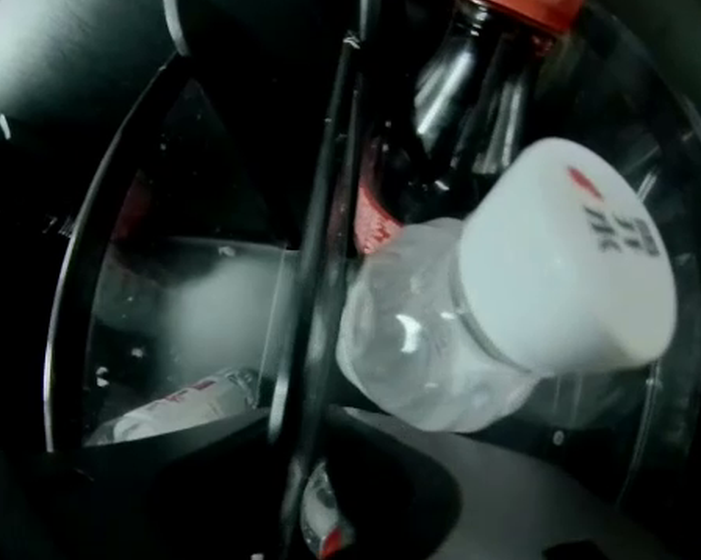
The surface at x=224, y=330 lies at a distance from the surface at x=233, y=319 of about two centimetres.
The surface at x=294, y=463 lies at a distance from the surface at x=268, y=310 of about twenty-four centimetres.
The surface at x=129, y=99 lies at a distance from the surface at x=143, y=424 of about twenty-one centimetres.
